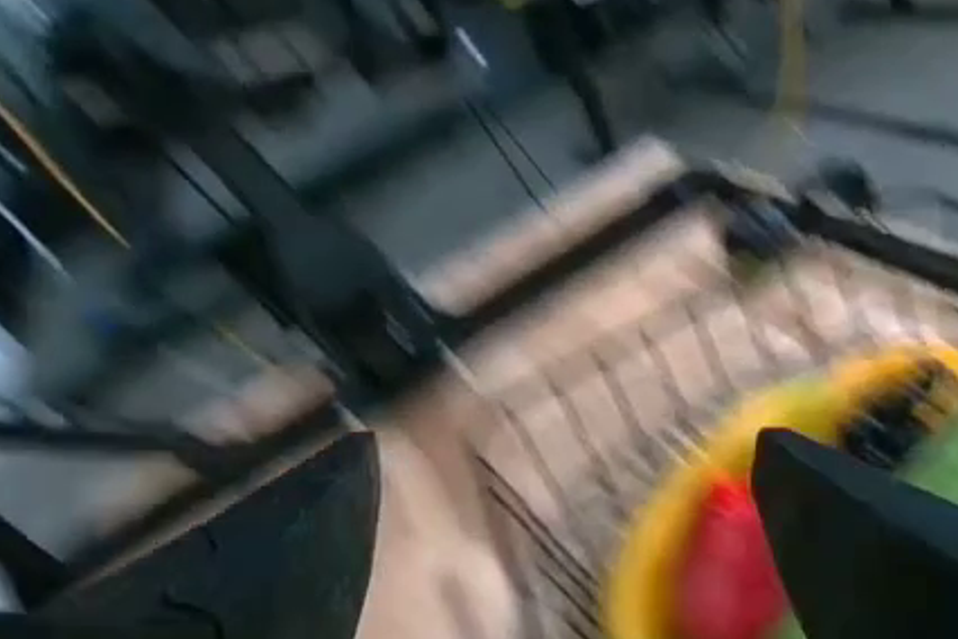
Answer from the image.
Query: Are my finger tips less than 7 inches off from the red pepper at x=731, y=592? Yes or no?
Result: no
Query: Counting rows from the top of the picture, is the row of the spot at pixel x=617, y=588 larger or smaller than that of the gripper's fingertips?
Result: larger
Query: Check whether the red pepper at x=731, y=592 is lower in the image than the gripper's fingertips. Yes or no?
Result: yes
